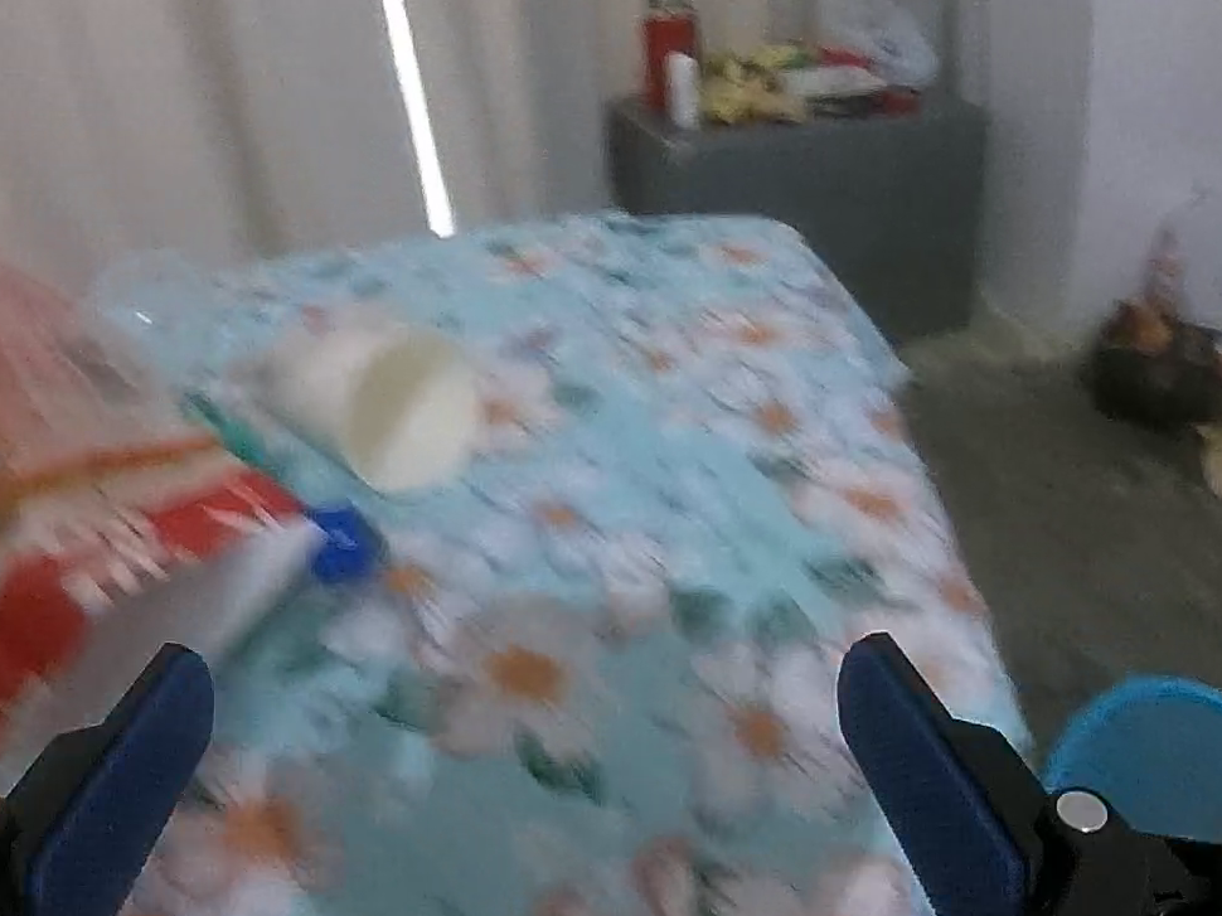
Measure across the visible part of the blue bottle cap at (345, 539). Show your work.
Actual size ≈ 2.9 cm
Edge pixels: (343, 508), (348, 585)
Apparent size = √((348 − 343)² + (585 − 508)²) = 77 px
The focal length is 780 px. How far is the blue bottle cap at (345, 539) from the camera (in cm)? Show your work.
Distance from the camera = focal length × actual size / apparent size = 780 × 2.9 / 77 = 29.4 cm
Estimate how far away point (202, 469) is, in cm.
23.8
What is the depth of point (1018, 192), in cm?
113.0
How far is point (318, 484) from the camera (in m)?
0.320
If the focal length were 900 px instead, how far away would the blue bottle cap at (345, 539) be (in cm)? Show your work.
Distance from the camera = focal length × actual size / apparent size = 900 × 2.9 / 77 = 33.9 cm
